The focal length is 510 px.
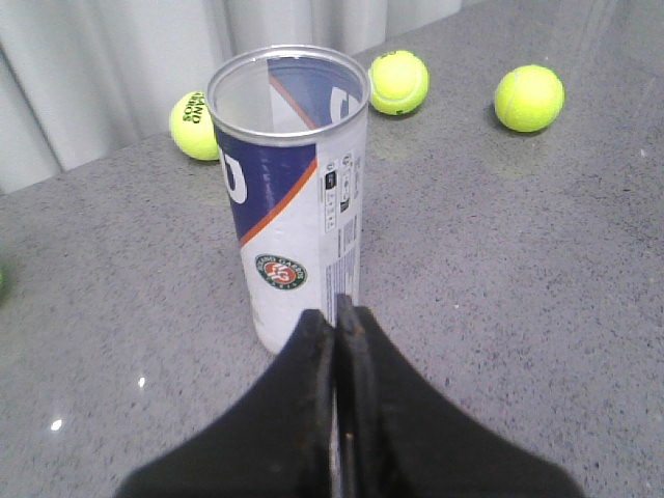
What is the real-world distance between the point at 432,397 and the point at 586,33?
0.749m

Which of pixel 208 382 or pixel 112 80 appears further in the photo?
pixel 112 80

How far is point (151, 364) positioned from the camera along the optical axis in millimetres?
363

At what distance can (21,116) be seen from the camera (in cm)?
46.6

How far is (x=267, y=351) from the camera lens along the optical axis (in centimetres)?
36.7

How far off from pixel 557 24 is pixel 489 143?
11.99 inches

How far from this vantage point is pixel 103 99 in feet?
1.687

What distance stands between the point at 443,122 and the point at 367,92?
0.349m

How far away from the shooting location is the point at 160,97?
0.555 m

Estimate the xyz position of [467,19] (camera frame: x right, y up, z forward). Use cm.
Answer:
(19.1, 29.4, 72.9)

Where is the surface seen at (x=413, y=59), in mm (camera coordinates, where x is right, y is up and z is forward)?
(84, 174, 535)

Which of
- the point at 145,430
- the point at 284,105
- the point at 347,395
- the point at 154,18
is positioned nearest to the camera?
the point at 347,395

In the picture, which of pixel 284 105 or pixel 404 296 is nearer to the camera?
pixel 284 105

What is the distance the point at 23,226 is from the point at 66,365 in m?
0.165

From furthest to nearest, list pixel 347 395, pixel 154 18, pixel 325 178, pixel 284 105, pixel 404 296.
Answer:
pixel 154 18 → pixel 404 296 → pixel 284 105 → pixel 325 178 → pixel 347 395

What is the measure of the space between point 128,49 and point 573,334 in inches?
18.82

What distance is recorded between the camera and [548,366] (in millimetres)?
354

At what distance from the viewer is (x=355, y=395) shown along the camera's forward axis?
0.290 ft

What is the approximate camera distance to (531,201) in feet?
1.536

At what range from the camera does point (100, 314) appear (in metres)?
0.394

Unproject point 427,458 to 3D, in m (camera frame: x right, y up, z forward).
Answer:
(0.012, -0.028, 0.062)

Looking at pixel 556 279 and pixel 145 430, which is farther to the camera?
pixel 556 279

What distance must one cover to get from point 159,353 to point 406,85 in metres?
0.351
